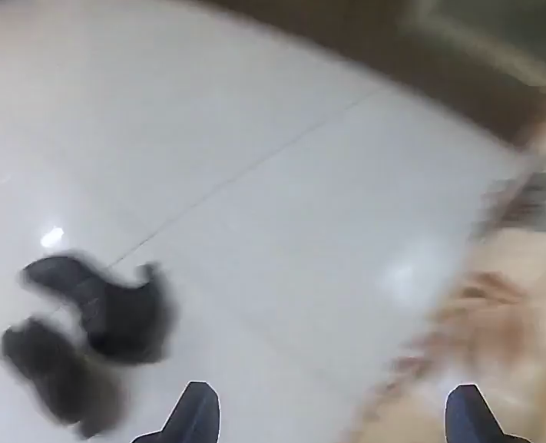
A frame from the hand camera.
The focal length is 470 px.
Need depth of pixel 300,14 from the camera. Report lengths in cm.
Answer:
Looking through the camera, pixel 300,14 is about 140.0 cm away.
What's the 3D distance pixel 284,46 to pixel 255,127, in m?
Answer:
The direct distance between pixel 284,46 and pixel 255,127 works out to 0.516 m.
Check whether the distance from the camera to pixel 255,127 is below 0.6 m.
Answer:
No
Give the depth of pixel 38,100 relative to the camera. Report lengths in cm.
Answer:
The distance between the lens and pixel 38,100 is 130.4 cm.
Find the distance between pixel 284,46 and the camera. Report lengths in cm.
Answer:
Pixel 284,46 sits 151.1 cm from the camera.
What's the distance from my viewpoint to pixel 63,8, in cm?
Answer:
Pixel 63,8 lies at roughly 194.5 cm from the camera.
